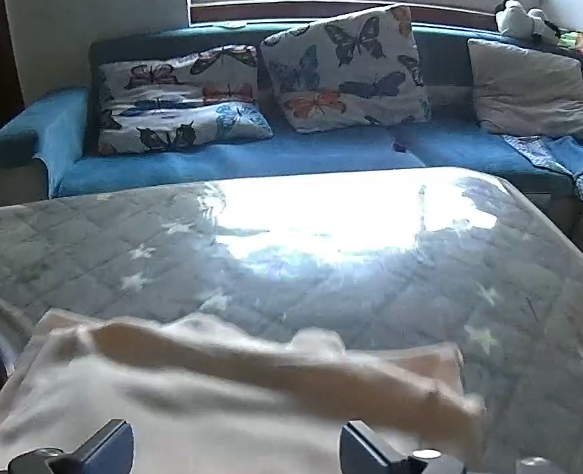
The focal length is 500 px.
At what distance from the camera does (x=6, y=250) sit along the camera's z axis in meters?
0.447

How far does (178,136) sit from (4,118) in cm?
113.7

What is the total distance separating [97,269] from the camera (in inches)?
16.18

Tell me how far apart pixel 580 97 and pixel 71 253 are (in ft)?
7.353

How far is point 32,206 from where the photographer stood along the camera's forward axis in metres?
0.536

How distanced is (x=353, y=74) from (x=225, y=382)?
1.765 metres

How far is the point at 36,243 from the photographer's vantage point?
0.458 meters

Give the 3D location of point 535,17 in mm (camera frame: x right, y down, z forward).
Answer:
(1172, -1073, 2001)

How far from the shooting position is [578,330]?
0.337m

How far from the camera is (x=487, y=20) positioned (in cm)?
224.3

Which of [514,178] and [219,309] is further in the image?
[514,178]

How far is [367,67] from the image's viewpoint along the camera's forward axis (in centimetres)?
185.6

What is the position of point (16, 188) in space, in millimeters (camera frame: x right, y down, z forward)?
(-775, -163, 1262)

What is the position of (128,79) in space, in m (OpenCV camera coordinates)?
(-0.607, -0.623, 1.778)

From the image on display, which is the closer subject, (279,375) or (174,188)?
(279,375)

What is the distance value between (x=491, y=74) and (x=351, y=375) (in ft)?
6.699

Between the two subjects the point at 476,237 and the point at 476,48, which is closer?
the point at 476,237

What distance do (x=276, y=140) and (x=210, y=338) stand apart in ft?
4.716

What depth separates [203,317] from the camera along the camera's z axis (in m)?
0.352

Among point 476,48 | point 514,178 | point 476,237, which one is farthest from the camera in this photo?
point 476,48

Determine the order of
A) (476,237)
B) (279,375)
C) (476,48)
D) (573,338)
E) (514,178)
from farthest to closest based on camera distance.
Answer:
(476,48) → (514,178) → (476,237) → (573,338) → (279,375)

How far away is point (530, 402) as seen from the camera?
10.92 inches

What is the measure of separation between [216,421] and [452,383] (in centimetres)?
14.7
